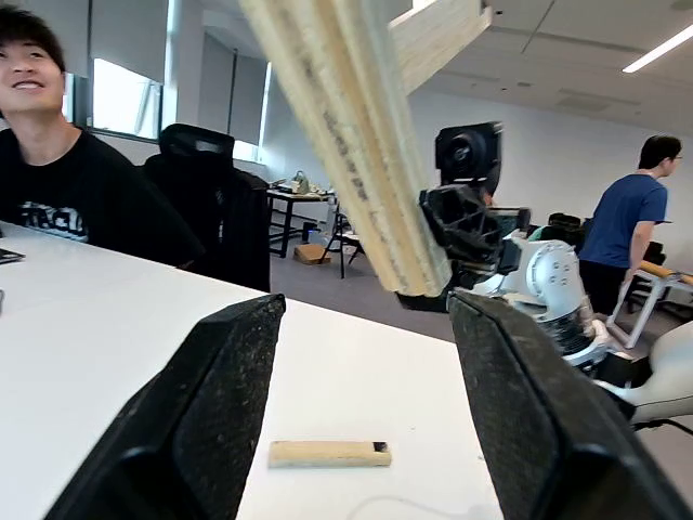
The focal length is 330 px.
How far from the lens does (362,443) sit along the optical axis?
0.366 meters

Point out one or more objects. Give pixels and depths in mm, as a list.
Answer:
- held leg [347,142]: 145 mm

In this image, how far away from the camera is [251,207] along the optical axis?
1.234m

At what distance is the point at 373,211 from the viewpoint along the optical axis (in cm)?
16.8

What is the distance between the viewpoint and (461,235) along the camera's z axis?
8.22 inches

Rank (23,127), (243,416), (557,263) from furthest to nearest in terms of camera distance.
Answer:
(23,127), (557,263), (243,416)

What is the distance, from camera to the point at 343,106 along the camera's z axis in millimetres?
136

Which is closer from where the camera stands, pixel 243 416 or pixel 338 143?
pixel 243 416

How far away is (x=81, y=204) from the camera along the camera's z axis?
823 millimetres

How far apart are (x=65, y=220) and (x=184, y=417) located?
42.04 inches

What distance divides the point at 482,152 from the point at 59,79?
1.007 metres

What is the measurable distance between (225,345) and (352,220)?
121 millimetres

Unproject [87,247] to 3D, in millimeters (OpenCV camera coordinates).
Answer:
(-670, -83, 817)

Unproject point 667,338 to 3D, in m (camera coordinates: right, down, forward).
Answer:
(0.296, 0.055, 0.310)

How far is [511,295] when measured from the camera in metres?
0.296

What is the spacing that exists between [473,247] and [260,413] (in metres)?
0.183

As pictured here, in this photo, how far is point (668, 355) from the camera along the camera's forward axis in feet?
0.976

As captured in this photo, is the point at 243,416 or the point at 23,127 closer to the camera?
the point at 243,416
